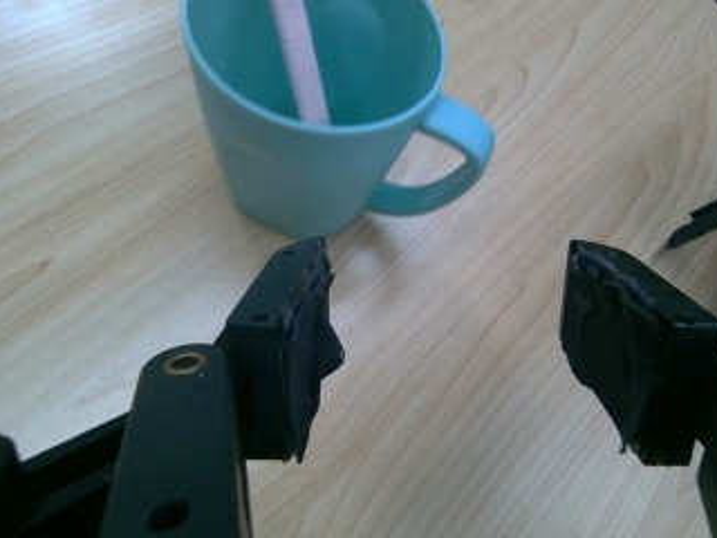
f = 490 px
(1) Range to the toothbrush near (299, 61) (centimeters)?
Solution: 18cm
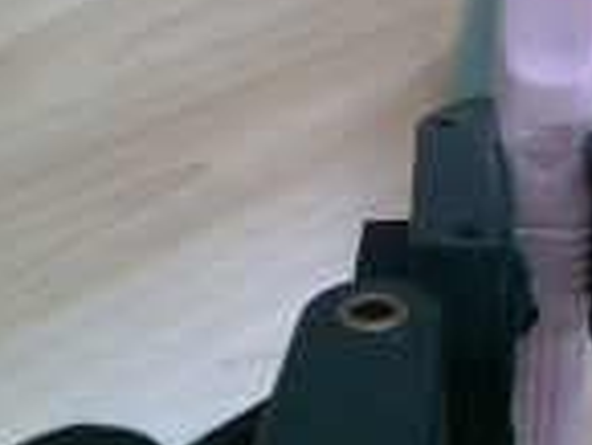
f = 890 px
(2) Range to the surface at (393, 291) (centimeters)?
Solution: 8cm
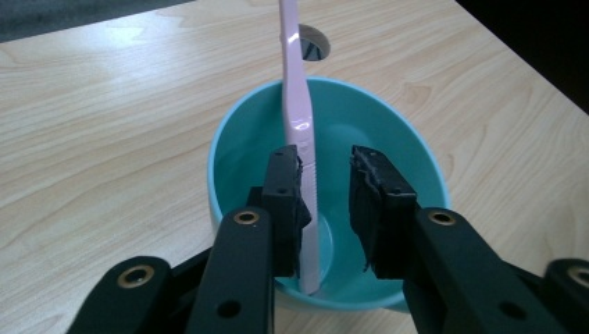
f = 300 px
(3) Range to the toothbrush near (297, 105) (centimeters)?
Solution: 11cm
